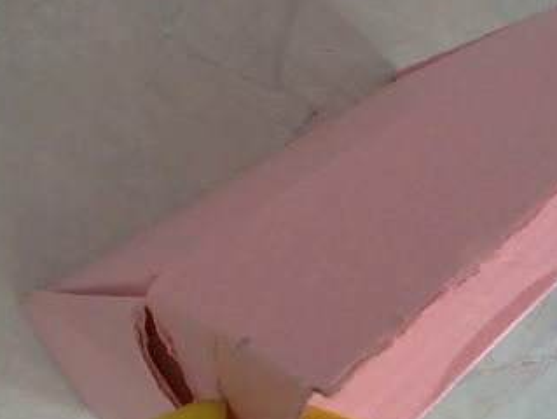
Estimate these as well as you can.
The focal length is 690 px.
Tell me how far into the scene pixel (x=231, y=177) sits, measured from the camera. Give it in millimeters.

218 millimeters.

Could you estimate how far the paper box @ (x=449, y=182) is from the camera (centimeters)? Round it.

10 centimeters.

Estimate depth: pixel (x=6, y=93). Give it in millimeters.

183 millimeters.

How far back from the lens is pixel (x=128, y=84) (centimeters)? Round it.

20 centimeters.

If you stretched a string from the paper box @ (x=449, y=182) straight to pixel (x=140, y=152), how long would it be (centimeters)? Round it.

12 centimeters.

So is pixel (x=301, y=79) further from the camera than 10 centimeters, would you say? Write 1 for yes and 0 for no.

1

